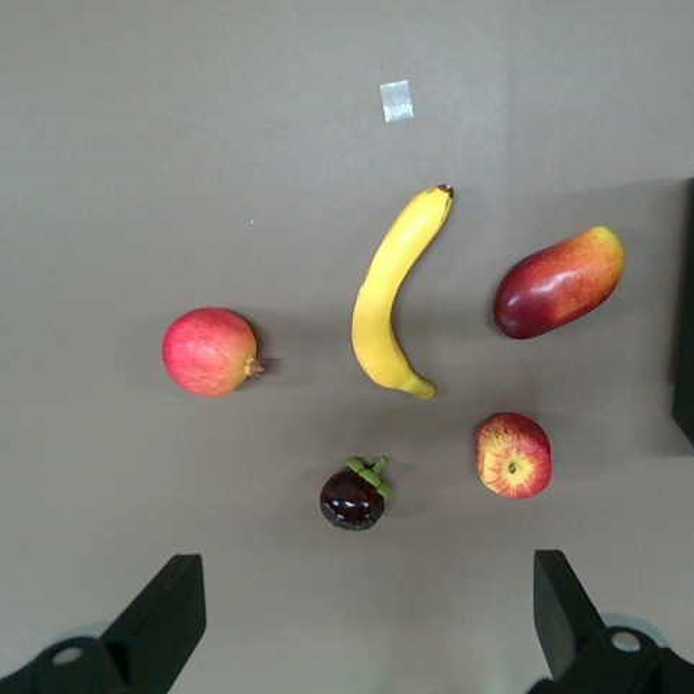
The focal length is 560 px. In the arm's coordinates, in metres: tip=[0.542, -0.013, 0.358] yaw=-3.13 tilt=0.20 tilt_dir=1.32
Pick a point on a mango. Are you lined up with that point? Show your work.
Mango: pixel (558, 282)
Spot straight below the gripper: (415, 311)
Gap right in the image: about 0.116 m
Gap up in the image: about 0.034 m
Image right, in the arm's axes = (cos(yaw), sin(yaw)) = (cos(-3.13), sin(-3.13)) = (-1.000, -0.012)
Image up, in the arm's axes = (-sin(yaw), cos(yaw)) = (0.012, -1.000)
Move = gap right * image right + gap up * image up = 0.116 * (-1.000, -0.012) + 0.034 * (0.012, -1.000) = (-0.116, -0.035) m
Goal = tip + move = (0.542, -0.013) + (-0.116, -0.035) = (0.426, -0.048) m
Length of the move = sqrt((-0.116)^2 + (-0.035)^2) = 0.121 m
Lined up (within 0.02 m)? 0.121 >= 0.02, so no
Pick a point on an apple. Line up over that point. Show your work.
Apple: pixel (515, 456)
Spot straight below the gripper: (415, 311)
Gap right in the image: about 0.086 m
Gap up in the image: about -0.116 m
Image right, in the arm's axes = (cos(yaw), sin(yaw)) = (cos(-3.13), sin(-3.13)) = (-1.000, -0.012)
Image up, in the arm's axes = (-sin(yaw), cos(yaw)) = (0.012, -1.000)
Move = gap right * image right + gap up * image up = 0.086 * (-1.000, -0.012) + (-0.116) * (0.012, -1.000) = (-0.087, 0.115) m
Goal = tip + move = (0.542, -0.013) + (-0.087, 0.115) = (0.455, 0.102) m
Length of the move = sqrt((-0.087)^2 + 0.115^2) = 0.144 m
Lined up to begin with (within 0.02 m)? 0.144 >= 0.02, so no
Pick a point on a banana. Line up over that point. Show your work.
Banana: pixel (392, 294)
Spot straight below the gripper: (415, 311)
Gap right in the image: about -0.019 m
Gap up in the image: about 0.022 m
Image right, in the arm's axes = (cos(yaw), sin(yaw)) = (cos(-3.13), sin(-3.13)) = (-1.000, -0.012)
Image up, in the arm's axes = (-sin(yaw), cos(yaw)) = (0.012, -1.000)
Move = gap right * image right + gap up * image up = -0.019 * (-1.000, -0.012) + 0.022 * (0.012, -1.000) = (0.019, -0.022) m
Goal = tip + move = (0.542, -0.013) + (0.019, -0.022) = (0.561, -0.035) m
Length of the move = sqrt(0.019^2 + (-0.022)^2) = 0.029 m
Lined up to begin with (within 0.02 m)? 0.029 >= 0.02, so no
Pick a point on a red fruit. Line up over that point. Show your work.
Red fruit: pixel (208, 352)
Spot straight below the gripper: (415, 311)
Gap right in the image: about -0.169 m
Gap up in the image: about -0.017 m
Image right, in the arm's axes = (cos(yaw), sin(yaw)) = (cos(-3.13), sin(-3.13)) = (-1.000, -0.012)
Image up, in the arm's axes = (-sin(yaw), cos(yaw)) = (0.012, -1.000)
Move = gap right * image right + gap up * image up = -0.169 * (-1.000, -0.012) + (-0.017) * (0.012, -1.000) = (0.169, 0.019) m
Goal = tip + move = (0.542, -0.013) + (0.169, 0.019) = (0.711, 0.006) m
Length of the move = sqrt(0.169^2 + 0.019^2) = 0.170 m
Lined up to begin with (within 0.02 m)? 0.170 >= 0.02, so no
